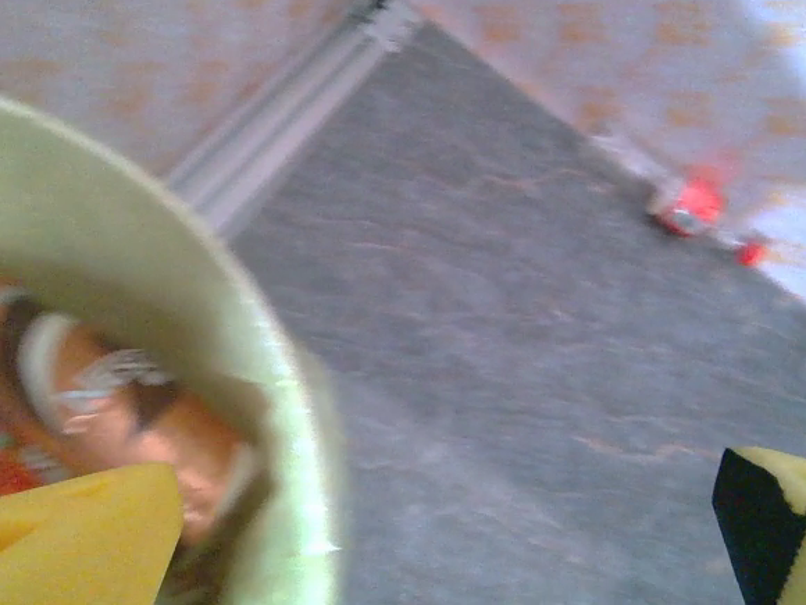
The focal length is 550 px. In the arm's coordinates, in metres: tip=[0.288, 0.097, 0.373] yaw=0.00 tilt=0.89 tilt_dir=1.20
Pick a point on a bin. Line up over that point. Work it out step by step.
Bin: at (97, 237)
Going straight down, the gripper lands at: (259, 477)
Error right in the image ~ -0.089 m
Error up in the image ~ 0.088 m
Image right, in the arm's axes = (cos(yaw), sin(yaw)) = (cos(0.00), sin(0.00)) = (1.000, 0.000)
Image up, in the arm's axes = (-sin(yaw), cos(yaw)) = (0.000, 1.000)
Move = error right * image right + error up * image up = -0.089 * (1.000, 0.000) + 0.088 * (0.000, 1.000) = (-0.089, 0.088) m
Target = tip + move = (0.288, 0.097) + (-0.089, 0.088) = (0.199, 0.185) m
Distance to move = sqrt((-0.089)**2 + 0.088**2) = 0.125 m
Lined up before moving (within 0.02 m)? 0.125 >= 0.02, so no
